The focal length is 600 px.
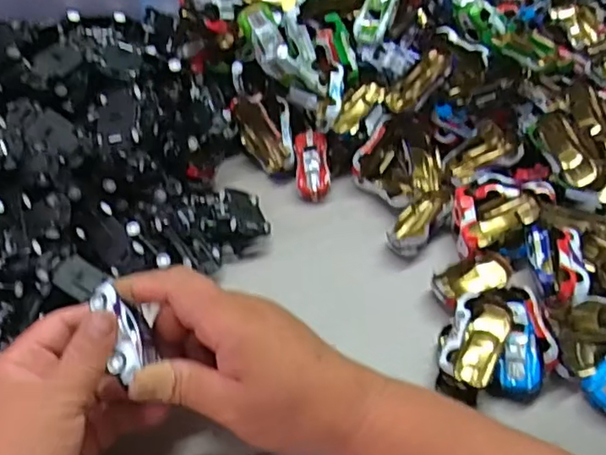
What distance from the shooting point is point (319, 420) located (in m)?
0.293

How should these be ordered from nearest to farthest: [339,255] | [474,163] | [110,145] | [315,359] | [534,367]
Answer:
[315,359] < [534,367] < [110,145] < [339,255] < [474,163]

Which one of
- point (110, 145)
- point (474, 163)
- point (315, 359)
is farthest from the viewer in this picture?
point (474, 163)

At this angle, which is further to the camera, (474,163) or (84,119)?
(474,163)

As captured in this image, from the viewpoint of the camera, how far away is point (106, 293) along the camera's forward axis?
0.334 m

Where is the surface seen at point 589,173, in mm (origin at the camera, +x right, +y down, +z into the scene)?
(229, -43, 488)

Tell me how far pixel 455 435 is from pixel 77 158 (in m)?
0.320

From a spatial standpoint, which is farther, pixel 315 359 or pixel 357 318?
pixel 357 318

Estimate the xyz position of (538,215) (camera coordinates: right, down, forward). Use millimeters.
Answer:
(179, -9, 461)

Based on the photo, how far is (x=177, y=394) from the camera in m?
0.308

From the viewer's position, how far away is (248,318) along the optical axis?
298 mm

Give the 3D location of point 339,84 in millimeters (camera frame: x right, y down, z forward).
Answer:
(29, -116, 490)

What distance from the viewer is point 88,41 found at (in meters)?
0.470

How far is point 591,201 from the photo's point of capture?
19.60 inches

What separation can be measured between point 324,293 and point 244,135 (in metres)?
0.159

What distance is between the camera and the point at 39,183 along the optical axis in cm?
42.6

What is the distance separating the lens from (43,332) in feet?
1.079

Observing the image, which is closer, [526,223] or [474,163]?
[526,223]

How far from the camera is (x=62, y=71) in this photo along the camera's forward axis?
45.0cm

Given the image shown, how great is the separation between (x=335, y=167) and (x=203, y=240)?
146 mm

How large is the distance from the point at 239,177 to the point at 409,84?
0.165 metres

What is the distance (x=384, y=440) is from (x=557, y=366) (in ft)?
0.540

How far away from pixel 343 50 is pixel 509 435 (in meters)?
0.338
